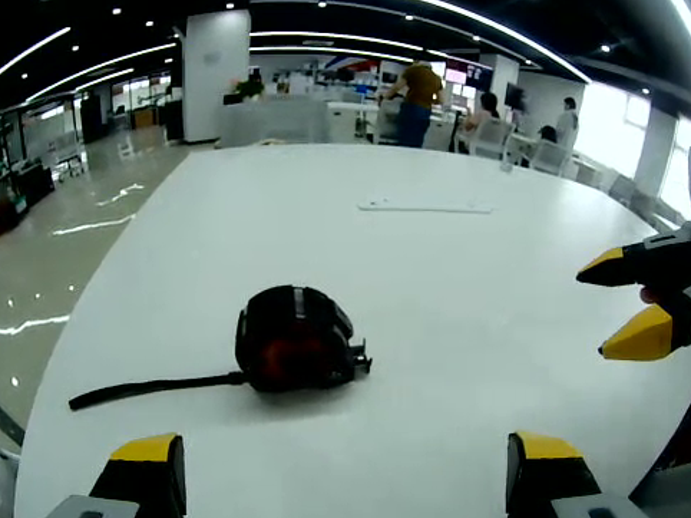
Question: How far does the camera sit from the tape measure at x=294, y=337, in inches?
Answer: It's about 8 inches away.

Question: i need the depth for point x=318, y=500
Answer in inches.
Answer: Point x=318, y=500 sits about 6 inches away.

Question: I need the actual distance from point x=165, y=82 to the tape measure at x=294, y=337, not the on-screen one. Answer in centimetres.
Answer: ~694 centimetres

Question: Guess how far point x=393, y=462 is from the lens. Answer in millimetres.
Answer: 184 millimetres, roughly.

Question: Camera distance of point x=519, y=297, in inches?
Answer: Around 14 inches.

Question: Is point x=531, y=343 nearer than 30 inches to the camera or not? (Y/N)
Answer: Y

